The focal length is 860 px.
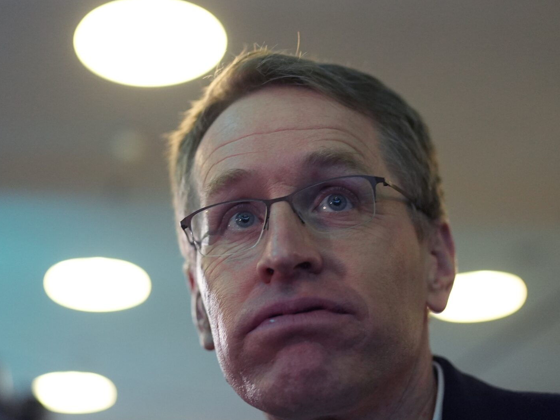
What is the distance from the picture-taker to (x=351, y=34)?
12.0 ft

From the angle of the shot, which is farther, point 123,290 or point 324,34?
point 123,290

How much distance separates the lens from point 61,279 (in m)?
5.57

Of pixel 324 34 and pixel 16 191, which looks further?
pixel 16 191

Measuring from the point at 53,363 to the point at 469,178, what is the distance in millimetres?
5193

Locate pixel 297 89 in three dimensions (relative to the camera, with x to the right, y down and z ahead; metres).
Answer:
(0.03, -0.22, 1.59)

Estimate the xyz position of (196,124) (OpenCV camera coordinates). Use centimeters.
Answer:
(-16, -17, 174)

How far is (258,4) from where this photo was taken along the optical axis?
352cm

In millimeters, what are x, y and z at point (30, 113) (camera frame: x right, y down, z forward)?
(-1215, -467, 4337)

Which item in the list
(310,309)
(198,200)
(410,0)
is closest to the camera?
(310,309)

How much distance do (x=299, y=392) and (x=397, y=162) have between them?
499 millimetres

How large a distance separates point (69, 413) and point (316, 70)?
358 inches

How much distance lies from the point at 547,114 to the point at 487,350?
14.4 ft

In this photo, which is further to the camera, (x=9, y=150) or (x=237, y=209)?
(x=9, y=150)

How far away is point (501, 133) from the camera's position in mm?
4370

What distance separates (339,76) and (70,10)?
2258 mm

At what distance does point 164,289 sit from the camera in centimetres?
662

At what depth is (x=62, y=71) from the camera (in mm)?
3985

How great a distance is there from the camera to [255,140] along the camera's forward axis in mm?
1514

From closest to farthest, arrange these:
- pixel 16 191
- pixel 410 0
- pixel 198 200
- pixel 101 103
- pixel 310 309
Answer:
1. pixel 310 309
2. pixel 198 200
3. pixel 410 0
4. pixel 101 103
5. pixel 16 191

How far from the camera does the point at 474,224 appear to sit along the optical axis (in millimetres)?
5441

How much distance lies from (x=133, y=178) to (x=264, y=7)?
178 cm

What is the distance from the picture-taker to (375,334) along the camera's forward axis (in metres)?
1.31
